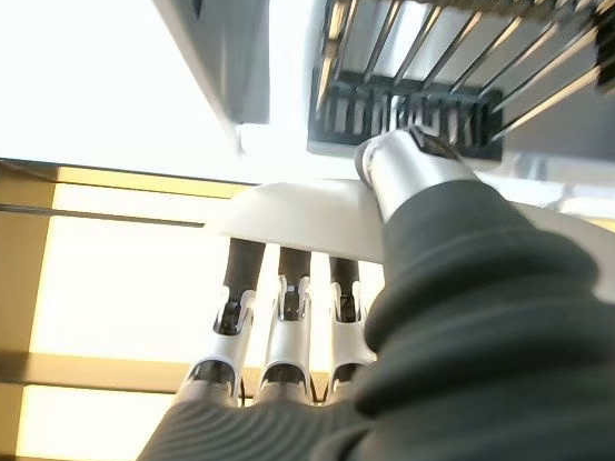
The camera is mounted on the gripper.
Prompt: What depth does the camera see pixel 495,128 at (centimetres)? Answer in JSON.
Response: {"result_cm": 32.2}

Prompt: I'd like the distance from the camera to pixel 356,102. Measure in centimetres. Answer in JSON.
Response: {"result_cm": 32.0}

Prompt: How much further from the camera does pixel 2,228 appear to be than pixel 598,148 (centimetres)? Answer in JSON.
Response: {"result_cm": 9.8}

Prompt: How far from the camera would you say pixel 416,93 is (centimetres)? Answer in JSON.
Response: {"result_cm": 32.0}

